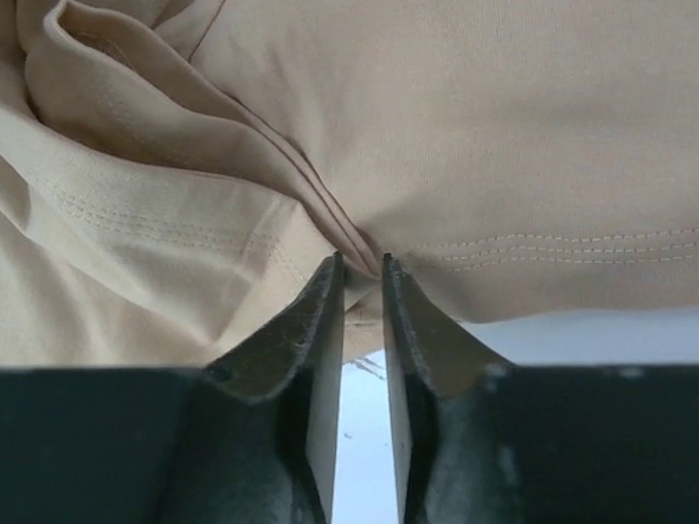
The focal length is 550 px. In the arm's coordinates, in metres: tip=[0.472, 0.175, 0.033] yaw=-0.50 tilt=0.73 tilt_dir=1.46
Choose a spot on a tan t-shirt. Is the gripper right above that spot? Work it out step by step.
Tan t-shirt: at (512, 71)
Going straight down, the gripper lands at: (373, 262)
Offset right in the picture ≈ 0.037 m
Offset up in the picture ≈ 0.053 m
Picture right, in the arm's axes = (cos(yaw), sin(yaw)) = (cos(-0.50), sin(-0.50)) = (0.878, -0.479)
Picture up, in the arm's axes = (-sin(yaw), cos(yaw)) = (0.479, 0.878)
Move = offset right × picture right + offset up × picture up = 0.037 × (0.878, -0.479) + 0.053 × (0.479, 0.878) = (0.058, 0.029) m
Goal = tip + move = (0.472, 0.175) + (0.058, 0.029) = (0.530, 0.204) m
Distance to move = √(0.058² + 0.029²) = 0.065 m
Lined up (within 0.02 m)? 0.065 ≥ 0.02, so no
